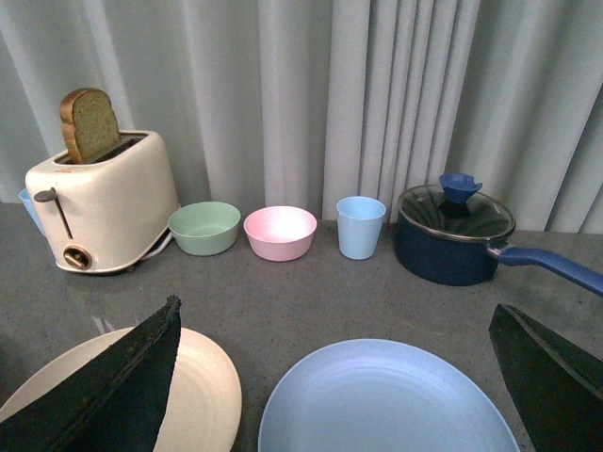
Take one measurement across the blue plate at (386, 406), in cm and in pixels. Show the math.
Physical span ~ 21.0 cm
Opposite edges: (270, 395), (486, 395)
Span in the image = 486 - 270 = 216 px
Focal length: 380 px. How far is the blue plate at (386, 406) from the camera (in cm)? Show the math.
Depth = focal length * physical span / span in the image = 380 * 21.0 / 216 = 36.9 cm
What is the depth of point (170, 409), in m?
0.367
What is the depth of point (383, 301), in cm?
52.1
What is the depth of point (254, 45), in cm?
59.0
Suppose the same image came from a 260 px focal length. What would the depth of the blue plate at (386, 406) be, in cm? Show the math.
Depth = focal length * physical span / span in the image = 260 * 21.0 / 216 = 25.3 cm
